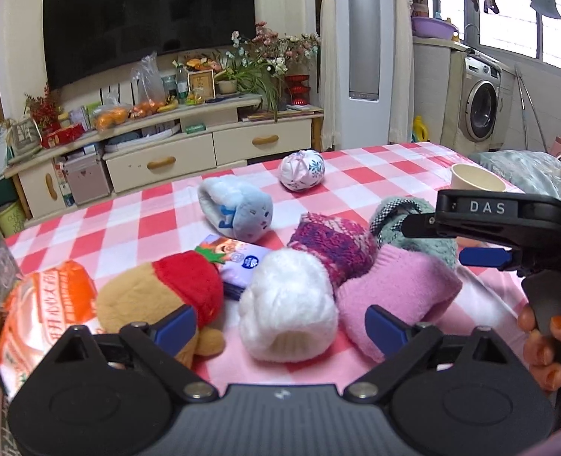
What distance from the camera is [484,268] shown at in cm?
24.0

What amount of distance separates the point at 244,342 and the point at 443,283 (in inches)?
5.32

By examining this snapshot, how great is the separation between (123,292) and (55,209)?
1.38 m

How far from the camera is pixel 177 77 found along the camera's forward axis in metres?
1.19

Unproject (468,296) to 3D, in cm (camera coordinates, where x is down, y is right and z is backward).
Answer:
(6.2, 17.6, -21.2)

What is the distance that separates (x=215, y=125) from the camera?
1234 millimetres

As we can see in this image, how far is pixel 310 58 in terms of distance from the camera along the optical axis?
133.0 cm

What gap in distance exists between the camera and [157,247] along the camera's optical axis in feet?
0.95

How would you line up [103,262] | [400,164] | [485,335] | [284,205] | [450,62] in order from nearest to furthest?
[485,335], [103,262], [284,205], [400,164], [450,62]

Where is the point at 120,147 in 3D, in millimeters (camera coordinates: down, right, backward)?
(-373, -723, -1086)

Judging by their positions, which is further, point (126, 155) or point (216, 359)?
point (126, 155)

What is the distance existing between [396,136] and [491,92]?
2.958ft

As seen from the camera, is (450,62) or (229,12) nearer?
(229,12)

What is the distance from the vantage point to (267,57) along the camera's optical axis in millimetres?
1250

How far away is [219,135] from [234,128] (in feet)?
0.24

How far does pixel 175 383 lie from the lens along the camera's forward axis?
0.06 metres

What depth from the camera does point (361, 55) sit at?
1.15m
